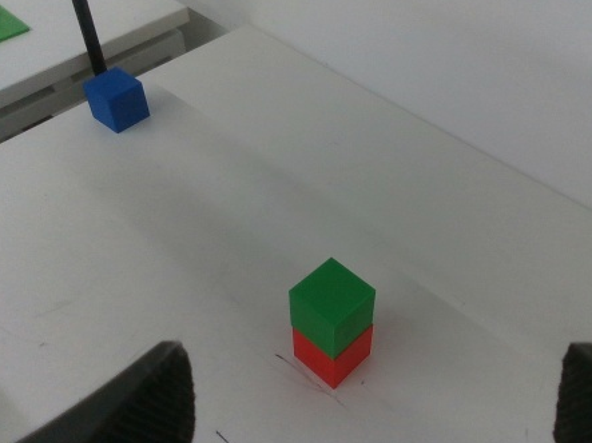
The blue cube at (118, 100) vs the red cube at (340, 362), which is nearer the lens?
red cube

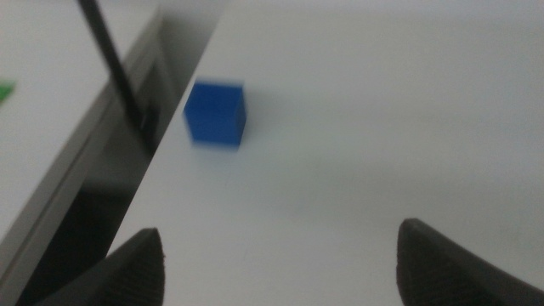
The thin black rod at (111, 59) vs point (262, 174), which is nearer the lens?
point (262, 174)

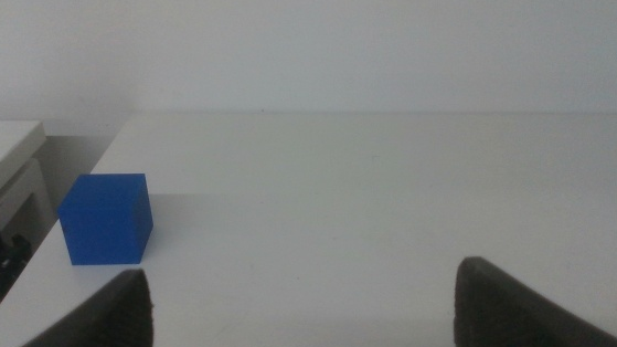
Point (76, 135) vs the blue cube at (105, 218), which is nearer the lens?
blue cube at (105, 218)

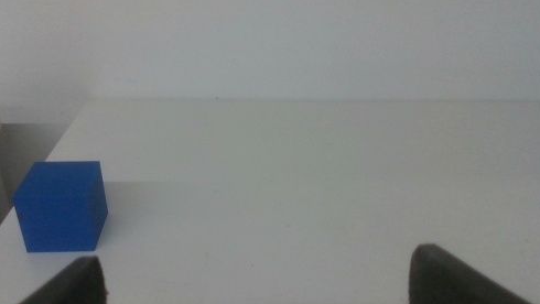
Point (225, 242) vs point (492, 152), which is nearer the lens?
point (225, 242)

